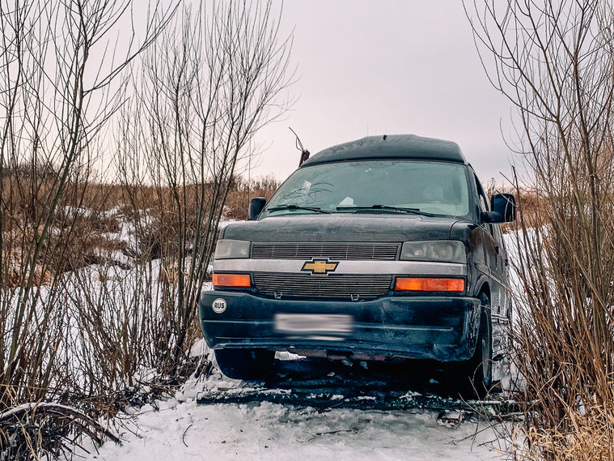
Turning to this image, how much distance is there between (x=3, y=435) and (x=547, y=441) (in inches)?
111

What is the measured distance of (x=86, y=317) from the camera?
469 cm

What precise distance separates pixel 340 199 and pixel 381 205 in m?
0.38

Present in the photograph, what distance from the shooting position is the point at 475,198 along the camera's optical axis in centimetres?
451

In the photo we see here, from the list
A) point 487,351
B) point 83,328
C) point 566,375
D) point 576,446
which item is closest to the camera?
point 576,446

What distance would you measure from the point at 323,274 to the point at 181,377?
2.14 m

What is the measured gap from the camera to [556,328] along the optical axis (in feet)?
11.7

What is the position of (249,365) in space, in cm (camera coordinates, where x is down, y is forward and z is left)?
(105, 468, 44)

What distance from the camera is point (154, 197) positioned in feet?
19.7

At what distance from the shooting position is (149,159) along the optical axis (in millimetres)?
5814

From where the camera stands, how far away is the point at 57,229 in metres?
4.91

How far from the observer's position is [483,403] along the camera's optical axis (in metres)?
3.98

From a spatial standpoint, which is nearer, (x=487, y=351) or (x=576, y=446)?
(x=576, y=446)

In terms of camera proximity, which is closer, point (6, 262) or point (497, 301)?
point (6, 262)

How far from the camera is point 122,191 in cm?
578

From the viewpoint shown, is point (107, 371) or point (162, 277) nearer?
point (107, 371)

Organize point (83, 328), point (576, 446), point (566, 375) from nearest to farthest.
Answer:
point (576, 446) → point (566, 375) → point (83, 328)

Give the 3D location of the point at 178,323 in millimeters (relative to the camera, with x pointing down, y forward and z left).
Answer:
(827, 5388, 1133)

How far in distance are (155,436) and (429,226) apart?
223 centimetres

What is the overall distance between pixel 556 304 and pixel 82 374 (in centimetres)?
373

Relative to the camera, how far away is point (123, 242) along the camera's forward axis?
712 cm

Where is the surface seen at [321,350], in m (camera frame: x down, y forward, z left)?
(0.74, 3.74, -0.09)

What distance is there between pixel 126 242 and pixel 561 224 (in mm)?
4510
